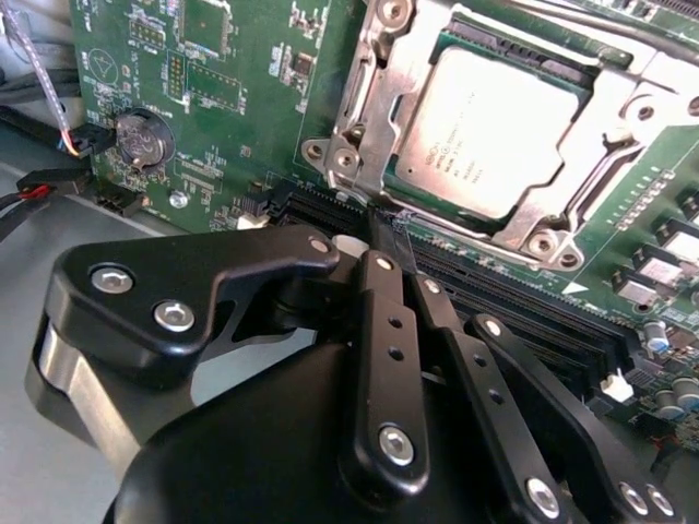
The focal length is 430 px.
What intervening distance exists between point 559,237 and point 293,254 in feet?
0.283

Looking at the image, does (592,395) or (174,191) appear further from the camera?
(174,191)

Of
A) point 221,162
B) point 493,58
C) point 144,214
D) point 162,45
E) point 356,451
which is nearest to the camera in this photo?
point 356,451

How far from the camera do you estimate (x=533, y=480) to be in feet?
0.216

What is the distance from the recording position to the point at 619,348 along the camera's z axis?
0.504ft

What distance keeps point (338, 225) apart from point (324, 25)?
6.6 centimetres

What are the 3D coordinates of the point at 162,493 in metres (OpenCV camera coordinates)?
(-0.022, 0.028, 0.051)

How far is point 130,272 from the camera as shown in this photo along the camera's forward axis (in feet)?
0.248

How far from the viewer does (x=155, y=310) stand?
0.071m

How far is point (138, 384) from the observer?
0.227ft

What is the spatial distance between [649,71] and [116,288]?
5.10 inches

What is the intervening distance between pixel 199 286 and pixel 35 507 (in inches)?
3.38

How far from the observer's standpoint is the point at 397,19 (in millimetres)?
113

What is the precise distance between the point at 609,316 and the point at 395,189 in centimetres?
9.0

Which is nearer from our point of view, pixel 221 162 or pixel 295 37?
pixel 295 37

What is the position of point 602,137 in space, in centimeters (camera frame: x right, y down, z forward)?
(6.8, -3.3, 11.5)

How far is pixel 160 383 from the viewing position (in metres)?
0.069

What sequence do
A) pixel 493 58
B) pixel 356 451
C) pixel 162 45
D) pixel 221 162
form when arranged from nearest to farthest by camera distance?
pixel 356 451, pixel 493 58, pixel 162 45, pixel 221 162

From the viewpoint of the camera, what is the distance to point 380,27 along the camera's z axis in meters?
0.116

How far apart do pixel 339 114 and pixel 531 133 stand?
5.7cm

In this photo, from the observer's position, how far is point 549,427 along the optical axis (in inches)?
3.78

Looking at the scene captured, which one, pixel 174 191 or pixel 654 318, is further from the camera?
pixel 174 191

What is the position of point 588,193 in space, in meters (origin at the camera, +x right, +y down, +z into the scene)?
(0.070, -0.019, 0.126)
